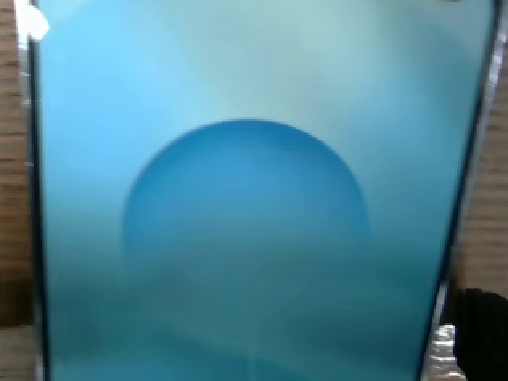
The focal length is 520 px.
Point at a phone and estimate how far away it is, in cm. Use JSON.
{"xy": [259, 73], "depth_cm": 7.6}
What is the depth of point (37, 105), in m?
0.078
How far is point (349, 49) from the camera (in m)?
0.075
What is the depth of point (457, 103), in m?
0.079
